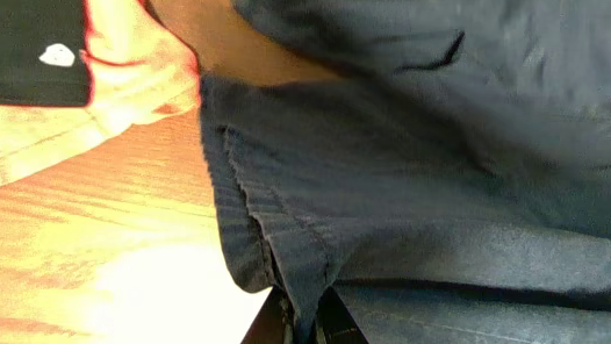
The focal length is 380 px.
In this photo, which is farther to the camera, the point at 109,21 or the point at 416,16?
the point at 416,16

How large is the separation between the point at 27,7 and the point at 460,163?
346 millimetres

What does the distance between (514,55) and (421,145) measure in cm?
12.6

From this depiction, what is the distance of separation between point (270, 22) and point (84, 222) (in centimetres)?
20.7

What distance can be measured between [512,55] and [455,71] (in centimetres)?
5.7

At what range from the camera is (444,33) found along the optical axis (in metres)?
0.329

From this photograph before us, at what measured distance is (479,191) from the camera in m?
0.311

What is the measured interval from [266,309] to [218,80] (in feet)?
0.806

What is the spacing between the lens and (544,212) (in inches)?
12.34

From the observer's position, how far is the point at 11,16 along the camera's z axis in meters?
0.251

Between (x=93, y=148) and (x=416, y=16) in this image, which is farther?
(x=416, y=16)

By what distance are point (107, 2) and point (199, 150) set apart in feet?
0.409

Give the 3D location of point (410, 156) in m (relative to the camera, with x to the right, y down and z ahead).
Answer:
(0.086, -0.013, 0.311)

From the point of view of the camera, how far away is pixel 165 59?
278 mm

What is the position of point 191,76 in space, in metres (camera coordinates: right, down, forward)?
(-0.087, -0.073, 0.285)

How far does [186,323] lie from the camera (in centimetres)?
28.2

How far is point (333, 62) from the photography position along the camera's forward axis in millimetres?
316

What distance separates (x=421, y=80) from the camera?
1.057 ft

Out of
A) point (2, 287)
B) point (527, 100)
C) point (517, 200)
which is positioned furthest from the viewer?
point (527, 100)

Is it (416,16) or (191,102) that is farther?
(416,16)

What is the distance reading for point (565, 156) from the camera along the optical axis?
0.329m

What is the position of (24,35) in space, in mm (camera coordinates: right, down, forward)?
(-192, -93, 252)

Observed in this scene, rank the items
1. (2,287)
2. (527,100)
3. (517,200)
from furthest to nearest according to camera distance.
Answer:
(527,100) → (517,200) → (2,287)
